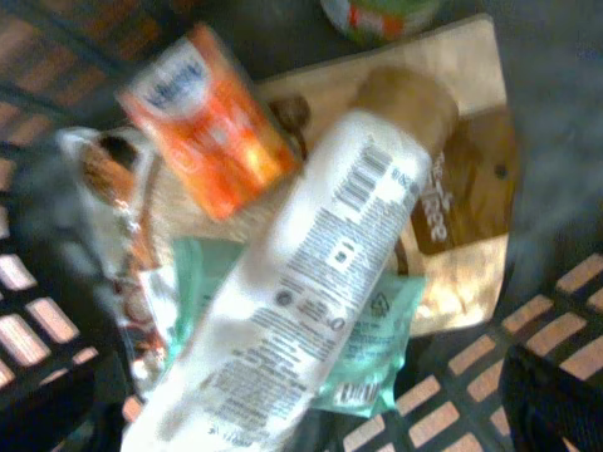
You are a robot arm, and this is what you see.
In the plane normal to the approach direction, the tool must move to align with the orange pouch by 5.7 centimeters to the left and 4.2 centimeters up.
